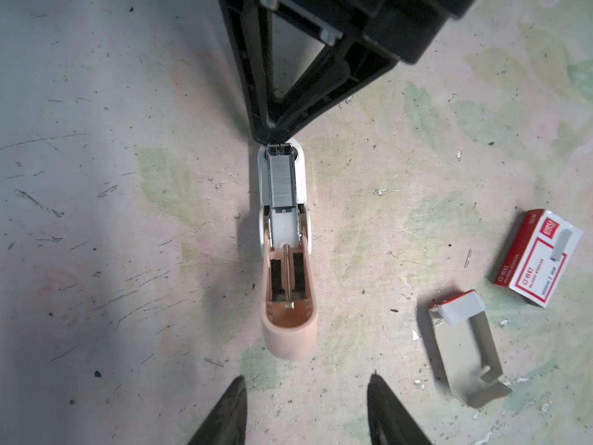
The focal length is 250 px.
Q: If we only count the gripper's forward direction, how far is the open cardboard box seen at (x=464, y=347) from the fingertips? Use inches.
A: The open cardboard box seen at (x=464, y=347) is 2.3 inches ahead.
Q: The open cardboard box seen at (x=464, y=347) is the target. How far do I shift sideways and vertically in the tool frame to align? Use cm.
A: In the gripper's frame, pointing the fingers straight at the open cardboard box seen at (x=464, y=347) calls for a shift of 11.0 centimeters to the right and 4.9 centimeters down.
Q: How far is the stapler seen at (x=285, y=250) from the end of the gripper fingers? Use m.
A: Around 0.056 meters, I'd say.
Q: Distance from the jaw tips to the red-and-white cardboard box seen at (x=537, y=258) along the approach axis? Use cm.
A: Around 7.3 centimeters to go.
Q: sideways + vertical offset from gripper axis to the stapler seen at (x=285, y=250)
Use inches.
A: Aligning the claw with the stapler seen at (x=285, y=250) in the gripper frame takes 0.4 inches to the left and 1.1 inches up.
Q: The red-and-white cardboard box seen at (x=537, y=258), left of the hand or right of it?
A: My answer: right.
